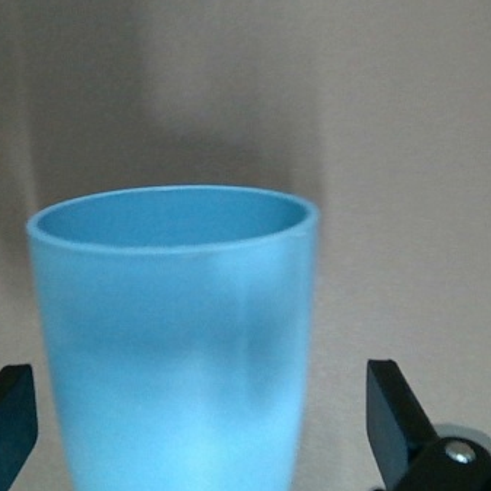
the light-blue cup lateral offset from jaws ... 0.003 m to the left.
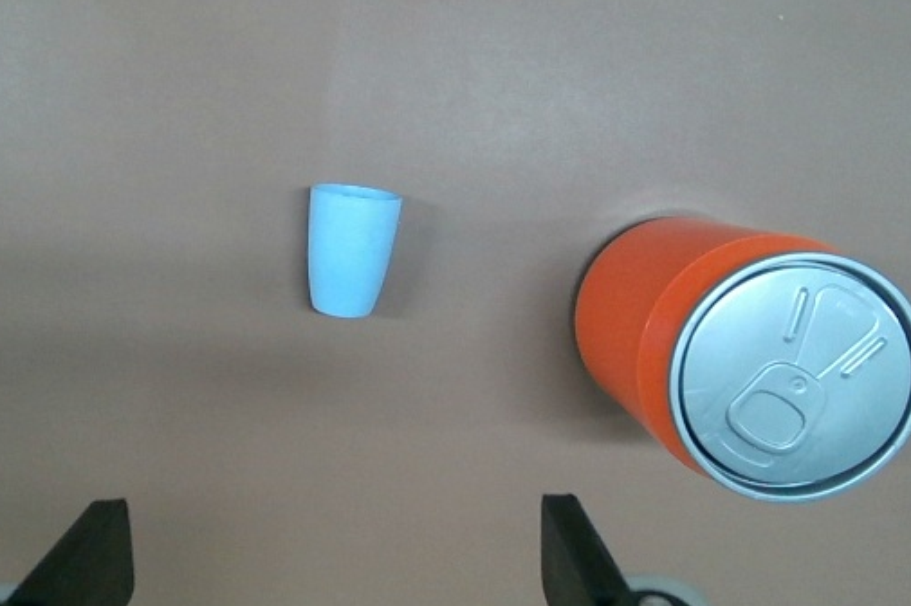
the can lateral offset from jaws ... 0.255 m to the right.
